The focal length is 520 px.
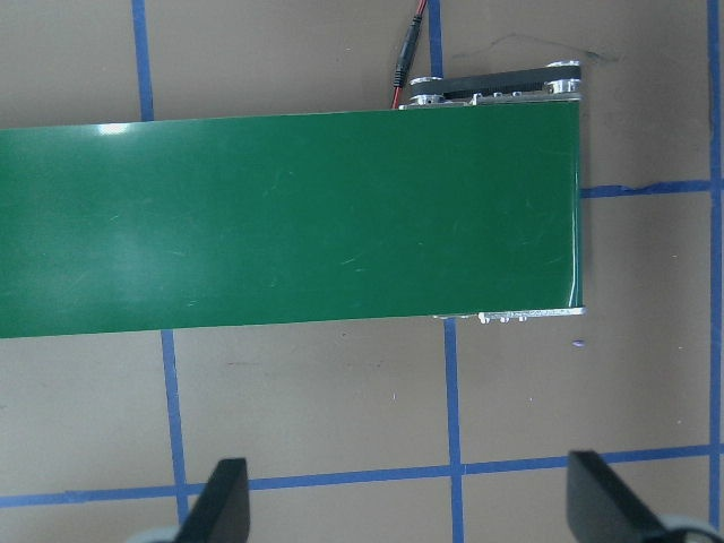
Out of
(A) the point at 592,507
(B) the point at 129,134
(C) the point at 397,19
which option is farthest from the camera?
(C) the point at 397,19

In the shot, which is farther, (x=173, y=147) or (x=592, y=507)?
(x=173, y=147)

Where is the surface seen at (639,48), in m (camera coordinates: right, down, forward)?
(0.231, -0.188, 0.440)

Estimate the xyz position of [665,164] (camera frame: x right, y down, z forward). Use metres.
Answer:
(0.259, -0.092, 0.451)

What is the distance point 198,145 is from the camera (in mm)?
375

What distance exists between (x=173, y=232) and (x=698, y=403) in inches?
18.74

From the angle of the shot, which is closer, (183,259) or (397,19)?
(183,259)

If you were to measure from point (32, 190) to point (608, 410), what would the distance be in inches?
19.81

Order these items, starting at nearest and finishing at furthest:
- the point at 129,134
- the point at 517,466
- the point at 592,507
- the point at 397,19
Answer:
the point at 592,507 < the point at 129,134 < the point at 397,19 < the point at 517,466

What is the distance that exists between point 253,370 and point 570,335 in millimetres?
282

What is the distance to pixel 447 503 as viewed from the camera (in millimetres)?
477

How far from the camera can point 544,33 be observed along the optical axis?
1.433 feet

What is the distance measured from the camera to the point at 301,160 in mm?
377

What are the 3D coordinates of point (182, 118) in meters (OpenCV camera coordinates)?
(-0.153, -0.127, 0.435)

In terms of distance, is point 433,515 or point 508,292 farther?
point 433,515

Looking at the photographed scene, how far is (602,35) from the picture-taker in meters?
0.439

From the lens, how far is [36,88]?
0.430 meters

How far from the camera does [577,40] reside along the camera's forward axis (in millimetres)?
438

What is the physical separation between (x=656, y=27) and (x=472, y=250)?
258 mm

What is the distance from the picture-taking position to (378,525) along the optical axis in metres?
0.477

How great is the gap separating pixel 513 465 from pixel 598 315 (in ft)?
0.513

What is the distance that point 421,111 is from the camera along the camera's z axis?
1.228ft

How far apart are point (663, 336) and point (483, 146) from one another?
9.83 inches
